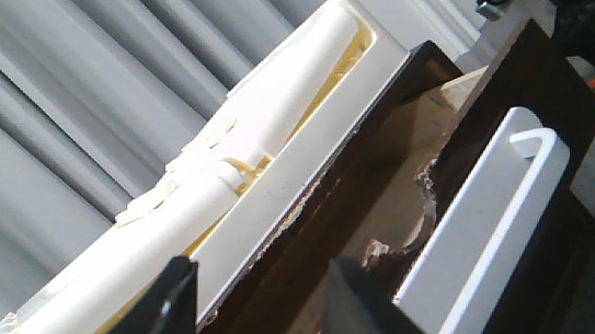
<question>distance from camera to the drawer located at <349, 207>? Give it in mm. A rough figure will do.</question>
<answer>471 millimetres</answer>
<question>left shift needed to align gripper with the drawer located at <349, 207>?</question>
<answer>no</answer>
